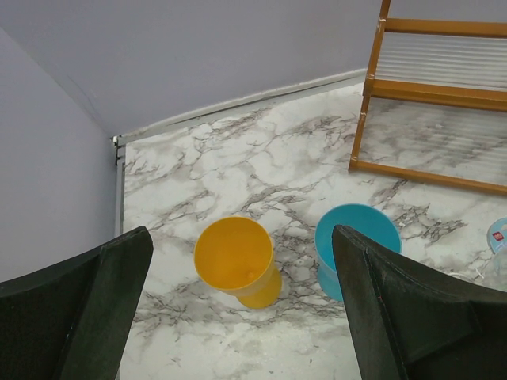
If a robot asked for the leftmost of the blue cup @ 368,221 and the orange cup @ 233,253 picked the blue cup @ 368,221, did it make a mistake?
yes
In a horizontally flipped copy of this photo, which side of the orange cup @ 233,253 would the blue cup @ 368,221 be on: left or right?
left
